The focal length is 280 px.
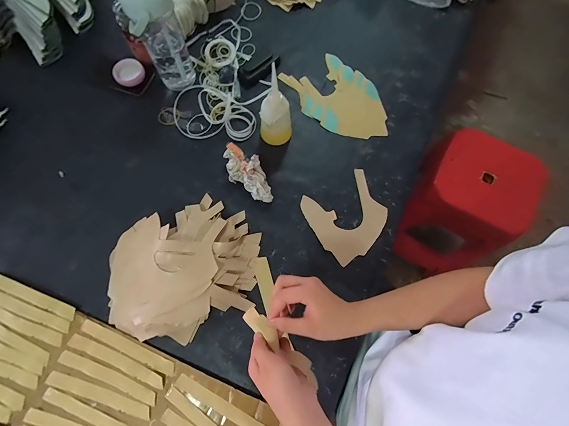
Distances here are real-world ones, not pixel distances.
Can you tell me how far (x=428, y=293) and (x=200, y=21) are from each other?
0.771m

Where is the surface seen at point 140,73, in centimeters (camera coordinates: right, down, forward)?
(-32.4, -31.2, 63.2)

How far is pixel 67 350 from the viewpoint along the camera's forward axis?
1.529ft

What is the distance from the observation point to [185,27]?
2.220 ft

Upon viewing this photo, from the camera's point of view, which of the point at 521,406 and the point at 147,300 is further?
the point at 147,300

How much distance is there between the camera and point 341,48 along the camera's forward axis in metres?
0.685

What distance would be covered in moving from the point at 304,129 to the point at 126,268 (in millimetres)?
446

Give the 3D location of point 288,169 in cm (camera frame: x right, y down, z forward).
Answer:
(0.7, -9.3, 59.7)

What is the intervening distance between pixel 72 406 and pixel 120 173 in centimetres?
41.1

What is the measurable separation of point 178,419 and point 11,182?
55.6 cm

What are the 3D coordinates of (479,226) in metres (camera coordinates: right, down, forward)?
(0.560, 0.040, 0.810)

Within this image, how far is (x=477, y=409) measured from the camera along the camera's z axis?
0.213 metres

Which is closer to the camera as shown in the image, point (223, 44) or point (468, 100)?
point (223, 44)

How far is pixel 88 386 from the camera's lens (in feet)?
1.477

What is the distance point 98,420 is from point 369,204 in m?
0.587

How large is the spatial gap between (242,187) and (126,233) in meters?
0.226

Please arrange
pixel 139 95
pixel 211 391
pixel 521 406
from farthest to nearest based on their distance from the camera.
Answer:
1. pixel 139 95
2. pixel 211 391
3. pixel 521 406

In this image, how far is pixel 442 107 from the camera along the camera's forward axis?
1.403 m

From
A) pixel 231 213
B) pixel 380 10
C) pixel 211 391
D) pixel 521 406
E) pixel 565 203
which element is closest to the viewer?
pixel 521 406

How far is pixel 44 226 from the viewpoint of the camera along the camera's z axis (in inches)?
21.12

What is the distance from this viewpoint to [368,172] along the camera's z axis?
23.26 inches

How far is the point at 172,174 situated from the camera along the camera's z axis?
0.585 metres

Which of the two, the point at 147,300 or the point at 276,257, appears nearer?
the point at 147,300
